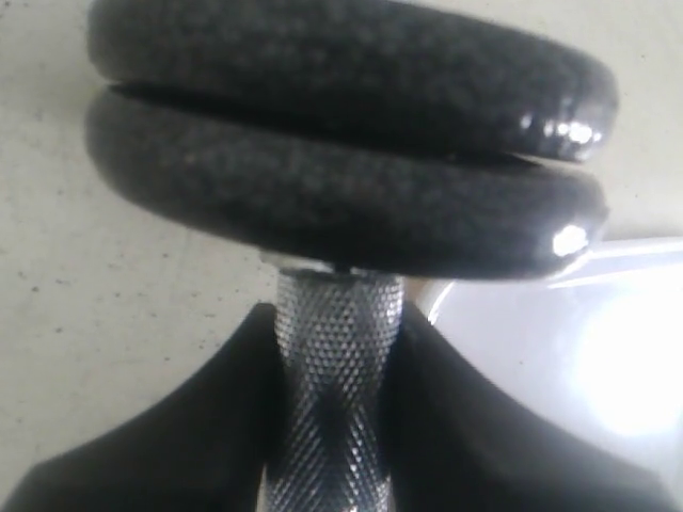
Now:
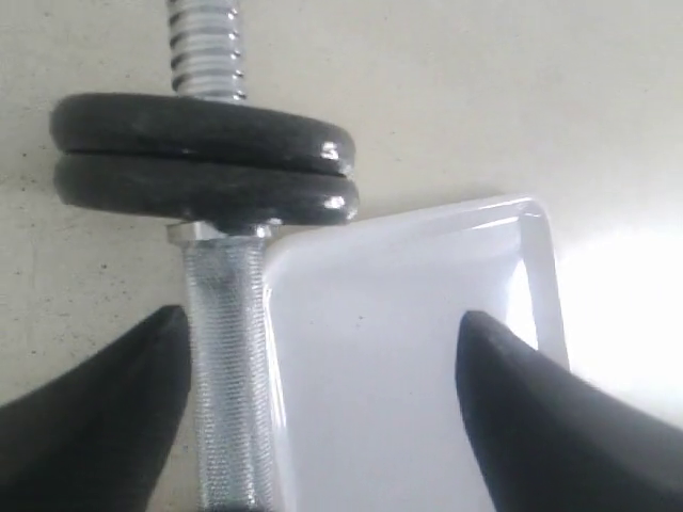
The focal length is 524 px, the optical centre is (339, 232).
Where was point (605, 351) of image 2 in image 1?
out of view
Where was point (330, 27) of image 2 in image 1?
out of view
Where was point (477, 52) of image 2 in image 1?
out of view
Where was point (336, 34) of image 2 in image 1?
out of view
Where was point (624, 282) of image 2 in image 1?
out of view
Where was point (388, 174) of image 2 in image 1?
[647, 161]
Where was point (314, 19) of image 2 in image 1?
out of view
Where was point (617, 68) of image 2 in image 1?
out of view
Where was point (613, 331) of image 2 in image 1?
out of view
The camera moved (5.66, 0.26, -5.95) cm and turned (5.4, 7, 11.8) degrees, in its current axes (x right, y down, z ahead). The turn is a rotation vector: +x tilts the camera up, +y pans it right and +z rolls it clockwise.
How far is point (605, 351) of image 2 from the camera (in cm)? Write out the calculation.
Same point in image 1: out of view, so can't triangulate
Depth by eye ≈ 38.1 cm
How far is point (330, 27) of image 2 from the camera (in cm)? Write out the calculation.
Same point in image 1: out of view, so can't triangulate
Depth by eye ≈ 24.8 cm
